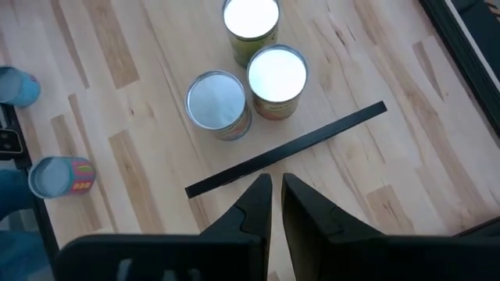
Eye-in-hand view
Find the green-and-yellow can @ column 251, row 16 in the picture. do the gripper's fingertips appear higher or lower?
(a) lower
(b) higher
a
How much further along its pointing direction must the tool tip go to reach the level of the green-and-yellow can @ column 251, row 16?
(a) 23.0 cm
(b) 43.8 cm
a
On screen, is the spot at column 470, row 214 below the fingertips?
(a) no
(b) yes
b
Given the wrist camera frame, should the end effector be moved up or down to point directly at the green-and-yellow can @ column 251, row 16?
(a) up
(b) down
a
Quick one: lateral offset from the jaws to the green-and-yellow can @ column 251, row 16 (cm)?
Left 1.4 cm.
